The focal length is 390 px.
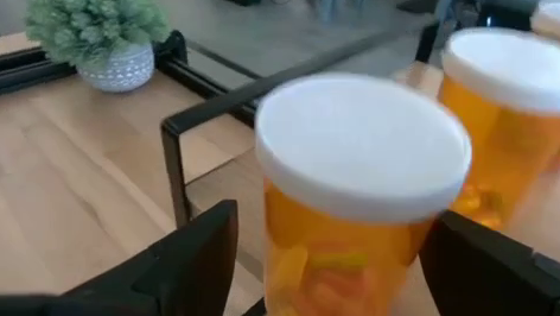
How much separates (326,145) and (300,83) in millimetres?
23

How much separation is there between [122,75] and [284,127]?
0.438 metres

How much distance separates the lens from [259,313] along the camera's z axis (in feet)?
0.876

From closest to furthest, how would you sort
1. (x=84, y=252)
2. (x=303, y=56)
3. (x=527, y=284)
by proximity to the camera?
(x=527, y=284) → (x=84, y=252) → (x=303, y=56)

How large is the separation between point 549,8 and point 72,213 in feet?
1.188

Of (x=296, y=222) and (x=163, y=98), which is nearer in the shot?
(x=296, y=222)

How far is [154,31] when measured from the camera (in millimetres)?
461

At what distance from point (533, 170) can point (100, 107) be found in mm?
464

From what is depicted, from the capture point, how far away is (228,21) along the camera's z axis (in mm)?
3097

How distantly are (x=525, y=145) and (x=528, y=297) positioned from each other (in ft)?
0.221

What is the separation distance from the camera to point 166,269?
67 mm

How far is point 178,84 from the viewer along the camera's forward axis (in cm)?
52.3

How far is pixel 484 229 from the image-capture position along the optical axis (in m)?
0.083

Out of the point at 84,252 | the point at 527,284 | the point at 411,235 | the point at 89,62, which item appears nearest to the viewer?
the point at 527,284

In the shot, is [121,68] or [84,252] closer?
[84,252]

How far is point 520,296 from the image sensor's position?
0.064 meters

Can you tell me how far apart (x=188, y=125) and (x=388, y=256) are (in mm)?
88

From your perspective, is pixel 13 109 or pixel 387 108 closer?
pixel 387 108

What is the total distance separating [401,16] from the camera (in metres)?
3.471

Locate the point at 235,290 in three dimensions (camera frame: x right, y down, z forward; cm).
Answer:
(-3.2, 9.6, 27.8)

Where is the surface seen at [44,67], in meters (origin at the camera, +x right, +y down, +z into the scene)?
(-0.308, -0.119, 0.505)

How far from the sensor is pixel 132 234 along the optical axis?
0.318 metres

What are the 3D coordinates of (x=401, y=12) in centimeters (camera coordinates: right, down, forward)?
(115.7, -137.9, 356.4)
